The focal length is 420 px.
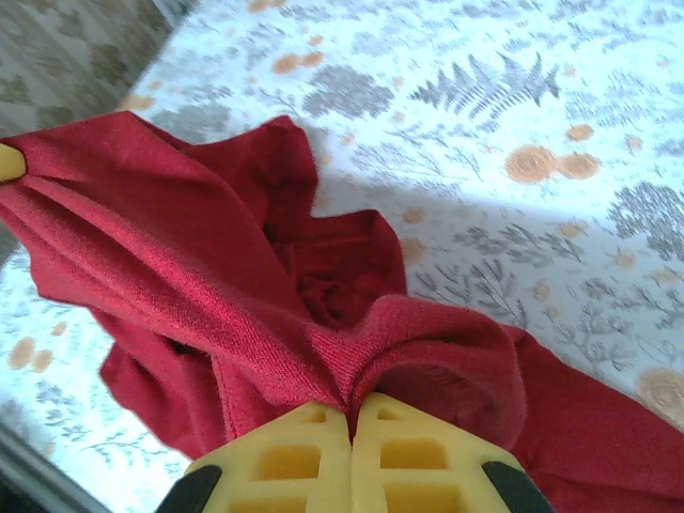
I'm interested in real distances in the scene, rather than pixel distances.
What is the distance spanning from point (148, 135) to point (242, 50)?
40.0 centimetres

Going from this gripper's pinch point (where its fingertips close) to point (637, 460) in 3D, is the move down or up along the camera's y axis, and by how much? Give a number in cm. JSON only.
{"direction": "down", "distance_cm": 9.2}

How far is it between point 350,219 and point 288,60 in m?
0.30

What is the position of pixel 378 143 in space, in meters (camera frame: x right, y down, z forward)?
(0.037, -0.124, 0.462)

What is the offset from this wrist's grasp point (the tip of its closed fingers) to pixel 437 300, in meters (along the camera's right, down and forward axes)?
(0.079, 0.003, 0.268)

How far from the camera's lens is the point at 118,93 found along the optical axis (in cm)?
74.3

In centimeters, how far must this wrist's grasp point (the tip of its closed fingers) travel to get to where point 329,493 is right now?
3.6

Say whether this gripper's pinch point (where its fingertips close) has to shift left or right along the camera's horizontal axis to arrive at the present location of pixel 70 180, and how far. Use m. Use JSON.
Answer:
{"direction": "left", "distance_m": 0.165}

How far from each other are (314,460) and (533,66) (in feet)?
1.60

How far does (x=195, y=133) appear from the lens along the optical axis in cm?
57.5

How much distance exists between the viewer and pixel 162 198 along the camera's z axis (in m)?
0.27

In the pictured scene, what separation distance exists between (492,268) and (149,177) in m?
0.28

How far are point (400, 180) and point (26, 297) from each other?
19.62 inches

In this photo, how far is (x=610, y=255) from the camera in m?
0.33

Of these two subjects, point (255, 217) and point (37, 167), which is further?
point (255, 217)

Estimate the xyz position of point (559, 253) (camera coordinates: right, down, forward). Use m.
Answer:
(0.179, -0.002, 0.347)

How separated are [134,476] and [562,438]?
1.187 feet

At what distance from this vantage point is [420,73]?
49.1 centimetres

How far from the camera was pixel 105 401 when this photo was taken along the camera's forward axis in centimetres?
42.3

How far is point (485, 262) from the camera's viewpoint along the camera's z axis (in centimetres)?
36.4

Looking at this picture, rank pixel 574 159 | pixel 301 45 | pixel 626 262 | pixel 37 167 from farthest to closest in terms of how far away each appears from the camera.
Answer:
pixel 301 45 → pixel 574 159 → pixel 626 262 → pixel 37 167

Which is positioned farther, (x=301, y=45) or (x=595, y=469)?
(x=301, y=45)

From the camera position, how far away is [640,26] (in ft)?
1.39

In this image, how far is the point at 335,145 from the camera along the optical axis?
1.579 ft

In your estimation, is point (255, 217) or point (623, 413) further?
point (255, 217)

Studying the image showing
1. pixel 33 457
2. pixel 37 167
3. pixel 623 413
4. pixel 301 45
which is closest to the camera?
pixel 37 167

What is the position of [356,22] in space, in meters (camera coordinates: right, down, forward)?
(0.016, -0.322, 0.572)
